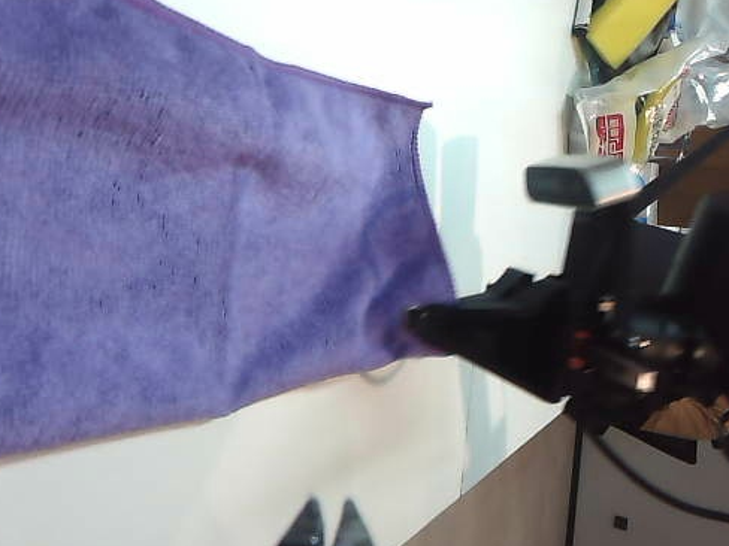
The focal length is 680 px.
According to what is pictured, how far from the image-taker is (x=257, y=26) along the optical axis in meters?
0.277

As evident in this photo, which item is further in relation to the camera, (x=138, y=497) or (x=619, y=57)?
(x=619, y=57)

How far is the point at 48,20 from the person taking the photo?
192mm

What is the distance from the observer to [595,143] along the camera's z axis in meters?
0.730

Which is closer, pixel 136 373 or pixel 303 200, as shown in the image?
pixel 136 373

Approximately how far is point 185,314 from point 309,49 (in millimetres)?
136

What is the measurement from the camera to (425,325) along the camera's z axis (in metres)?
0.342

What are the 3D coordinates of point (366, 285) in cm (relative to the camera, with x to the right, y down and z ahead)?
(0.1, 0.7, 36.2)

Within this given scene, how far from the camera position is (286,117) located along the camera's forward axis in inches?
11.47

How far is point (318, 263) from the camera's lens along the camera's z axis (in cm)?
33.4

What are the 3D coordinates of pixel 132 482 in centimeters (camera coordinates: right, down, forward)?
(-8.2, 7.5, 24.9)

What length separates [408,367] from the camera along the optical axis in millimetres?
447

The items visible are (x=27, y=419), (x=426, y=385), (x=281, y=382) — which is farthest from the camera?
(x=426, y=385)

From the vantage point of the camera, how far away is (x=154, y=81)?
0.731 ft

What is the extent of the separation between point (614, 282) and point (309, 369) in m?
0.161

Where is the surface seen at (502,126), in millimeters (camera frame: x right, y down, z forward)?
(115, -122, 556)

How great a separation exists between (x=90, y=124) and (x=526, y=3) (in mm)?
469

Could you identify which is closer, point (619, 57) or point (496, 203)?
point (496, 203)

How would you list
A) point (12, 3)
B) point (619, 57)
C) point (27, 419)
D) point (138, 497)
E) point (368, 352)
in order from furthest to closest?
point (619, 57) > point (368, 352) > point (138, 497) > point (27, 419) > point (12, 3)

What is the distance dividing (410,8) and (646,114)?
42.9 centimetres

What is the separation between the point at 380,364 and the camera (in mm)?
377

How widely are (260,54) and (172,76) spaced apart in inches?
2.22

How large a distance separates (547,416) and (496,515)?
103.72 inches
